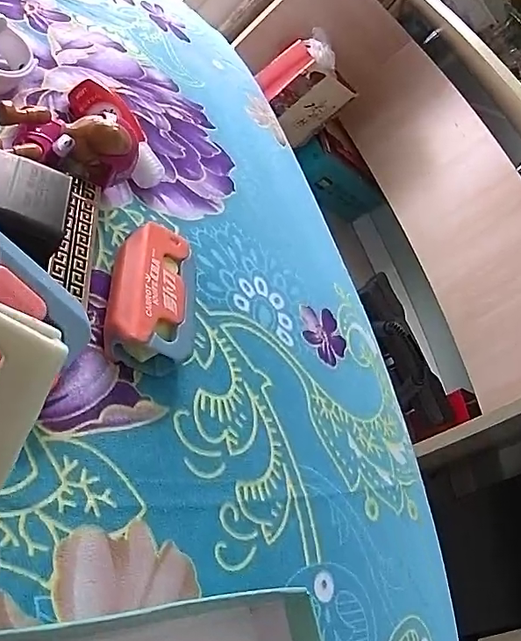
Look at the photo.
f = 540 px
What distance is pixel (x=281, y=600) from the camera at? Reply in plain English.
0.192 m, roughly.
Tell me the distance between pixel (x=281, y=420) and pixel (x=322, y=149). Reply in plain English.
They're about 1.428 m apart.
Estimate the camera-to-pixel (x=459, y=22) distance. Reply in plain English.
Roughly 0.999 m from the viewpoint.
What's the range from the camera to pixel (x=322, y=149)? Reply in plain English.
That's 1.570 m.
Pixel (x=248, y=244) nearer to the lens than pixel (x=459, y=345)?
yes
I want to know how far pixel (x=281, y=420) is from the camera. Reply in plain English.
About 0.273 m.
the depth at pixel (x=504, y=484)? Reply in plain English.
I'd estimate 1.067 m.
